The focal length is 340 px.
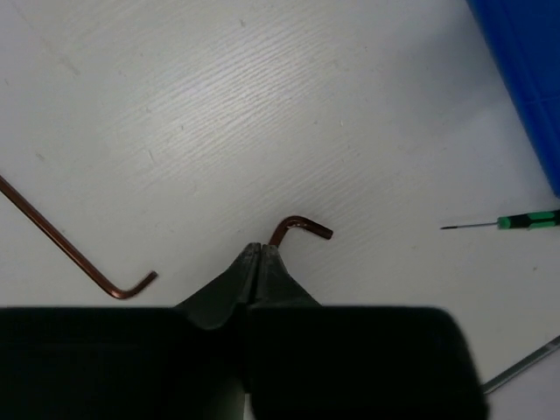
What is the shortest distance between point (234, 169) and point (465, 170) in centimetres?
17.8

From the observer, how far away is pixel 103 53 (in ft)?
0.748

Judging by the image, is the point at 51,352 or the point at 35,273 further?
the point at 35,273

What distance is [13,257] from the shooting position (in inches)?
9.34

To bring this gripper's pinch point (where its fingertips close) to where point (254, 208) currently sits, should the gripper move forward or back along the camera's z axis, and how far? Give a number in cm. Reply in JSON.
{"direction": "forward", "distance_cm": 10.2}

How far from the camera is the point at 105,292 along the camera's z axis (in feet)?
0.809

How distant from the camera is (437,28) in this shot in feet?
0.819

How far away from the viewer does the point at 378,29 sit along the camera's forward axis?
24.5cm

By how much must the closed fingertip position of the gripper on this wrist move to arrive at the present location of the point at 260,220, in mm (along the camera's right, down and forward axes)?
(-4, -12, 103)

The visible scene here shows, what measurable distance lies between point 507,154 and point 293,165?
0.171 metres

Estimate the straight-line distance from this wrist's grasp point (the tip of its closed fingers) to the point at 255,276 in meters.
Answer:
0.045

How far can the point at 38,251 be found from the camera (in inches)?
9.39

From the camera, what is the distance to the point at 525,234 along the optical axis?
27.8 cm

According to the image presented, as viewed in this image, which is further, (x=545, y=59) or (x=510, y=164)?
(x=510, y=164)

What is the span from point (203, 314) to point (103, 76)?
0.217 m

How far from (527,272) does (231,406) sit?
302mm

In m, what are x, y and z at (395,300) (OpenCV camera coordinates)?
(0.097, 0.069, 0.272)

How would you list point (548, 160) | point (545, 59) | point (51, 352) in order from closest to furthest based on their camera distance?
point (51, 352)
point (545, 59)
point (548, 160)

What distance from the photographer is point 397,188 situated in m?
0.262

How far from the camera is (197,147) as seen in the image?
242mm

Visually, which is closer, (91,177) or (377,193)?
(91,177)

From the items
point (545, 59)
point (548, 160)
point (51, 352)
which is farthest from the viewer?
point (548, 160)

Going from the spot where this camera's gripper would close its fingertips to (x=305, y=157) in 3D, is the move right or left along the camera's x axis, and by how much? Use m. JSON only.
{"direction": "right", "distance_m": 0.029}

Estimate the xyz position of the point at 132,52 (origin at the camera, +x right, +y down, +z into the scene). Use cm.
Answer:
(-9.5, -10.9, 23.0)

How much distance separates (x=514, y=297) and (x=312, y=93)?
237 millimetres

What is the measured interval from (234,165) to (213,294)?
167 millimetres

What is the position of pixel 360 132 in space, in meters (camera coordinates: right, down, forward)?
(0.064, -0.059, 0.253)
